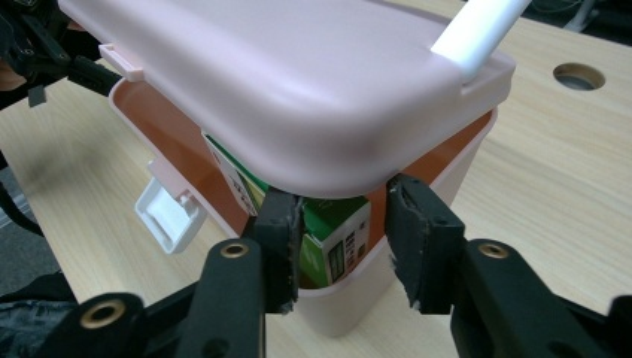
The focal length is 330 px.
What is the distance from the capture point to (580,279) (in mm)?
238

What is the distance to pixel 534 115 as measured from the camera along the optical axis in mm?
333

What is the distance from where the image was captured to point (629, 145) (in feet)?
0.983

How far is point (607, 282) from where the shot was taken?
0.769 ft

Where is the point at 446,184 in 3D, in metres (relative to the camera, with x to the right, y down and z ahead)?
(0.073, 0.003, 0.181)

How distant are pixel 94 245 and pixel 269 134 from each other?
30.2cm

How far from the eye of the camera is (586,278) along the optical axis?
23.8 cm

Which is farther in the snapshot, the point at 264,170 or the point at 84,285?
the point at 84,285

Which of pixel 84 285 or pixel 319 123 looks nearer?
pixel 319 123

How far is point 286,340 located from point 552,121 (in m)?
0.328

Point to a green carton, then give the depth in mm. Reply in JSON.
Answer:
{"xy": [328, 236], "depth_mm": 113}

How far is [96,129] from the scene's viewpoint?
1.313 feet

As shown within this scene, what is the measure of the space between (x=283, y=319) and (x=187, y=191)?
132 millimetres

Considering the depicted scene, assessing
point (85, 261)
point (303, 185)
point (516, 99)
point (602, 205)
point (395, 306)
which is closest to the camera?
point (303, 185)

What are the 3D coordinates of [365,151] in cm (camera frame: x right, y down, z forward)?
(1.3, -0.7, 8.1)

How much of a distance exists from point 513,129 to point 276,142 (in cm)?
32.3

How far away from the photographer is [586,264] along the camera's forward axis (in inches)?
9.58

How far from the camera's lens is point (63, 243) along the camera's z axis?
0.307m
